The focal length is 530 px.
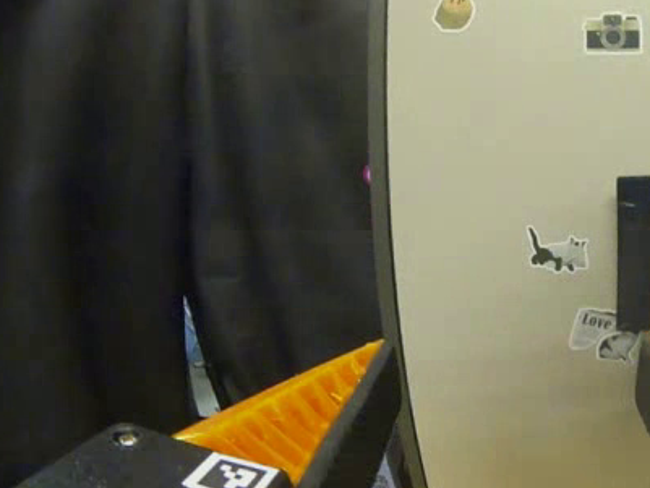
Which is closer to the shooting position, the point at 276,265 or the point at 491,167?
the point at 491,167

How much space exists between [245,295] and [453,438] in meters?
0.503

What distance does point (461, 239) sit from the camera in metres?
0.429

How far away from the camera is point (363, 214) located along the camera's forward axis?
84.6 centimetres

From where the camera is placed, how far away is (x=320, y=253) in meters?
0.882

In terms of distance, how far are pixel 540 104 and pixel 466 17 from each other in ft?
0.350

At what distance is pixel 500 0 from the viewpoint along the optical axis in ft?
1.157

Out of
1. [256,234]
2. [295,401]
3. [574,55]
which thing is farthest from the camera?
[256,234]

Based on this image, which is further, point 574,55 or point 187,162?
point 187,162

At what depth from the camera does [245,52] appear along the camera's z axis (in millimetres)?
804

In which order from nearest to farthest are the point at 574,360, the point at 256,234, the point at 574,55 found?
the point at 574,55
the point at 574,360
the point at 256,234

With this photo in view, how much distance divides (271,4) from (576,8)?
59.4cm

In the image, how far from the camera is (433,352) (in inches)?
18.44

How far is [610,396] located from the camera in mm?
399

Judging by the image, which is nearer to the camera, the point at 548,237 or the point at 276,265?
the point at 548,237

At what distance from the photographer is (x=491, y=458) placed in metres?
0.477

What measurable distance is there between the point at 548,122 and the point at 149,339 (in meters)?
0.670

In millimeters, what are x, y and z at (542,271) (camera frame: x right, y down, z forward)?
(176, 30, 403)

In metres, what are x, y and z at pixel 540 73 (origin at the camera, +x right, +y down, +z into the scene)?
(0.163, -0.148, 0.352)

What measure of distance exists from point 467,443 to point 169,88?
689 millimetres

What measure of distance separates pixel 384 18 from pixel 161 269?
0.562 meters

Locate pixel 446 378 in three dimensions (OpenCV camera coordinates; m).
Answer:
(0.103, 0.147, 0.470)

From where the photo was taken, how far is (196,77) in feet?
2.658
